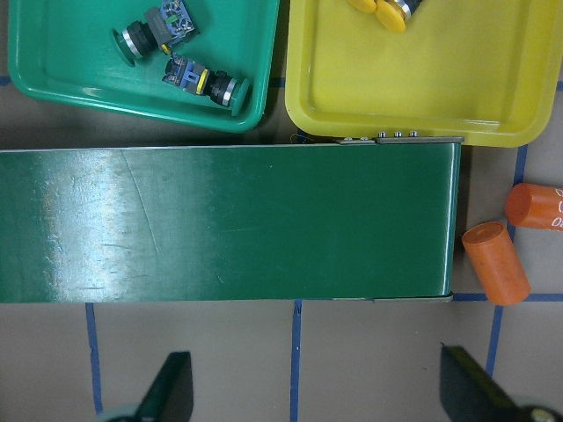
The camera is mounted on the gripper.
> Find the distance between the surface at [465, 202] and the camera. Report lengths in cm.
45.3
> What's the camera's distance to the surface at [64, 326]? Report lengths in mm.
485
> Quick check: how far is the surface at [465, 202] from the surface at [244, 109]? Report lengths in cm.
26.1
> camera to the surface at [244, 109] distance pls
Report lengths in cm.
41.6
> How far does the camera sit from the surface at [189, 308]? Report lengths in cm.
47.9
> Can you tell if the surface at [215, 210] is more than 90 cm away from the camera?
Nope.
